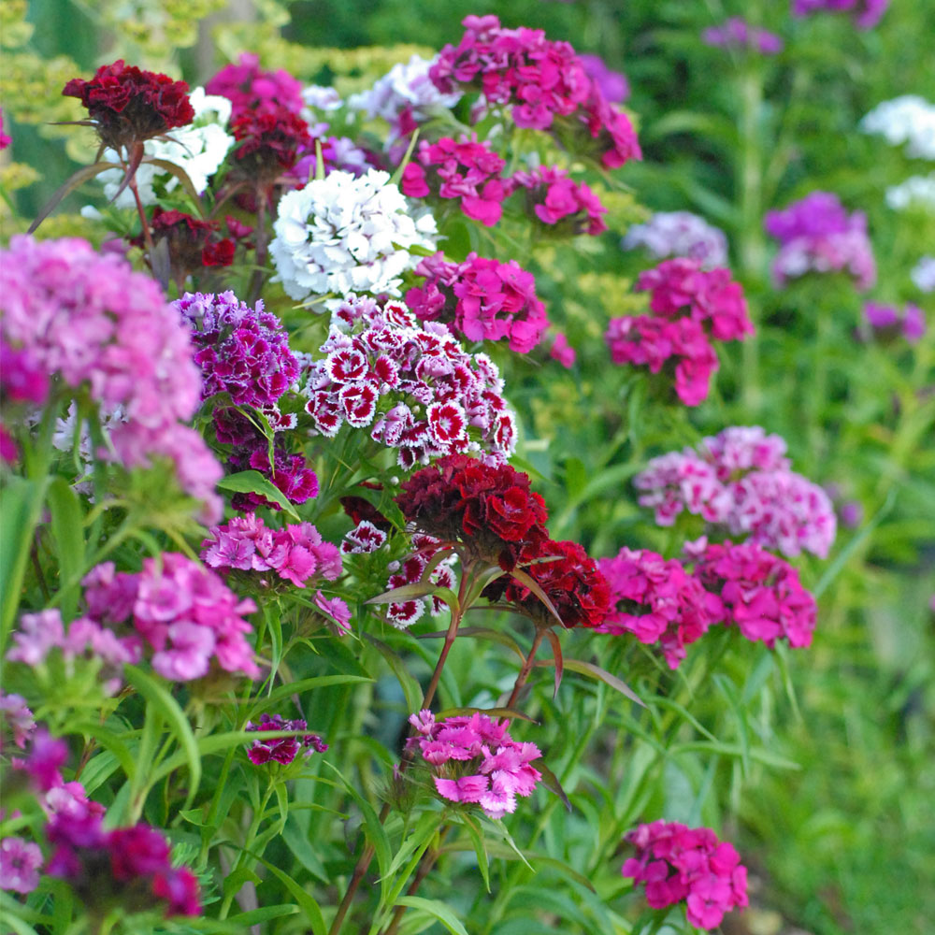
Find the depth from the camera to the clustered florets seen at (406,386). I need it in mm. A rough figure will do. 685 millimetres.
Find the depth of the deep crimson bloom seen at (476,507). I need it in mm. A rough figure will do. 634 millimetres.
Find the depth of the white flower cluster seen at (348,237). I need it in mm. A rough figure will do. 732 millimetres.
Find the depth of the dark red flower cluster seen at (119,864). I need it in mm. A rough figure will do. 514 millimetres.
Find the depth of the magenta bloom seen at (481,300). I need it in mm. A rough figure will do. 748 millimetres.
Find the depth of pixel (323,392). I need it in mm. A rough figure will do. 678 millimetres.
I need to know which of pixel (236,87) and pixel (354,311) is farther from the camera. Pixel (236,87).
